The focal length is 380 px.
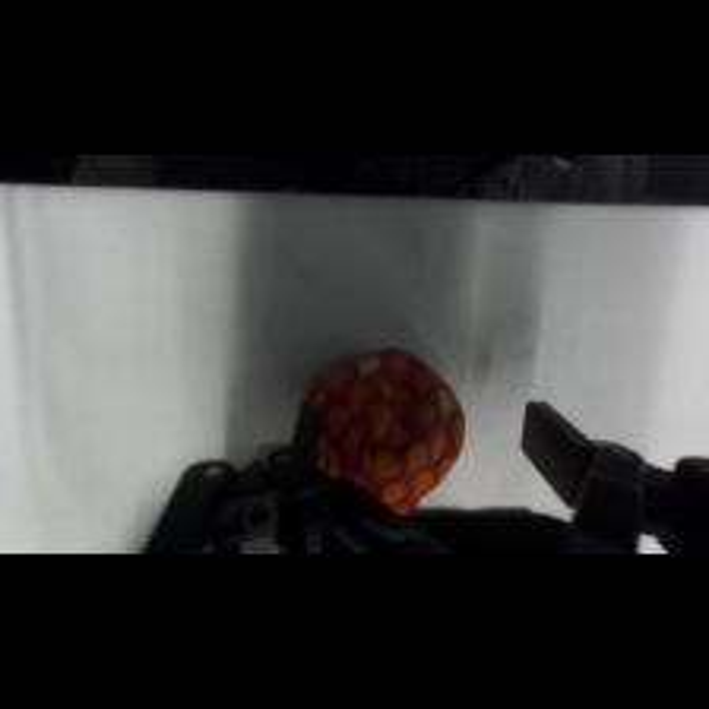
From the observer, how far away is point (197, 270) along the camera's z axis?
6.96 inches

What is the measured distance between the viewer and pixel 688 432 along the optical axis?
22.4 cm

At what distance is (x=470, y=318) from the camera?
19.6 centimetres

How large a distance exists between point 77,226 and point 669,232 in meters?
0.290

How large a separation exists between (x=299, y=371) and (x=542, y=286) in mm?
133

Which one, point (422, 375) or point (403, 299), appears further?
point (403, 299)

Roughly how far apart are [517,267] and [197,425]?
17.9 cm

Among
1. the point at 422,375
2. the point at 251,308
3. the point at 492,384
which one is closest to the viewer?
the point at 422,375

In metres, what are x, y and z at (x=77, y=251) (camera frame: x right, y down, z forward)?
(-0.123, -0.048, 0.169)

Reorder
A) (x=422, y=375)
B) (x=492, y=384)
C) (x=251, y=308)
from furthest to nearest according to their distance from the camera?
1. (x=492, y=384)
2. (x=251, y=308)
3. (x=422, y=375)

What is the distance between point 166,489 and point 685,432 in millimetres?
290

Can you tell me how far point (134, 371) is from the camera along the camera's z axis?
0.180 metres

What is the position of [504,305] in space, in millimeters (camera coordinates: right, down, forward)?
(77, -28, 198)

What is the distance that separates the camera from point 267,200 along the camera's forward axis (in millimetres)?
176

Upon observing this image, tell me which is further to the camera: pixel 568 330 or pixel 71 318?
pixel 568 330

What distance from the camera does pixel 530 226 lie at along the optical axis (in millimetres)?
193

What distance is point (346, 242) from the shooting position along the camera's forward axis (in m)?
0.183

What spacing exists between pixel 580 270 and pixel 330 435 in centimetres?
15.6

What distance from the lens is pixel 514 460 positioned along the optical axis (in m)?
0.213

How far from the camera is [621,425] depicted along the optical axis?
218 mm

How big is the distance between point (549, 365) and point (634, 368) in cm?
5.1

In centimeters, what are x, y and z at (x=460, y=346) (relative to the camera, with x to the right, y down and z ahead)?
(5.4, -0.7, 19.8)
